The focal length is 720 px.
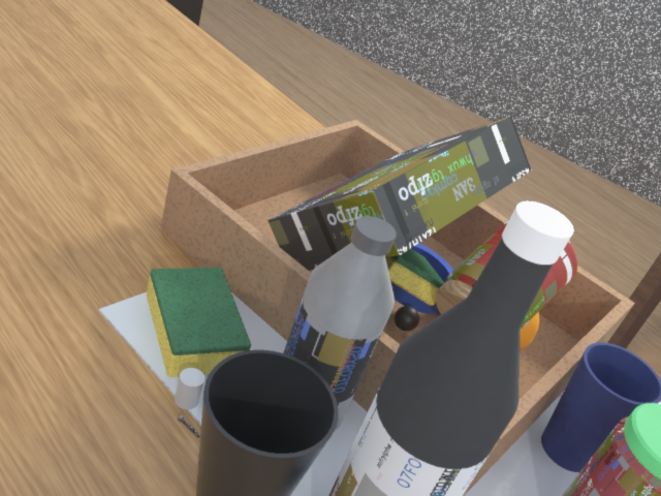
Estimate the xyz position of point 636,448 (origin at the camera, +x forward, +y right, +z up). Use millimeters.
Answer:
(506, 213, -140)

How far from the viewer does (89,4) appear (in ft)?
3.870

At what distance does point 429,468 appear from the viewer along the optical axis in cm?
41.4

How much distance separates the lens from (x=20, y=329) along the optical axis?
60.4cm

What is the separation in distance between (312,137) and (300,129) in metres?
0.186

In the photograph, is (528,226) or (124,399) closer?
(528,226)

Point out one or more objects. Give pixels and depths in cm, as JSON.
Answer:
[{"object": "bottle", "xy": [346, 310], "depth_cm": 52.0}, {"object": "jar", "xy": [653, 458], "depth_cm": 49.5}, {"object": "box", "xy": [406, 193], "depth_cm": 61.1}]

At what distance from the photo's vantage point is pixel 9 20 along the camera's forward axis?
1054 millimetres

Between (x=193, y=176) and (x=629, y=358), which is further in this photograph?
(x=193, y=176)

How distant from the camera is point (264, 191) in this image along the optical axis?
2.778 ft

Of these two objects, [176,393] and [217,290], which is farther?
[217,290]

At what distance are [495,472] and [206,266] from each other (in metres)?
0.335

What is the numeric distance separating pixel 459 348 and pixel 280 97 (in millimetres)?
784

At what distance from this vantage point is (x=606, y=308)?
0.775m

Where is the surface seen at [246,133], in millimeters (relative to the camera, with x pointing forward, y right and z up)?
(983, -114, 155)

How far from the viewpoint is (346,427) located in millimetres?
617

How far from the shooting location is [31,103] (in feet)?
2.917

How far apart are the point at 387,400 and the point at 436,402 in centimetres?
3.7
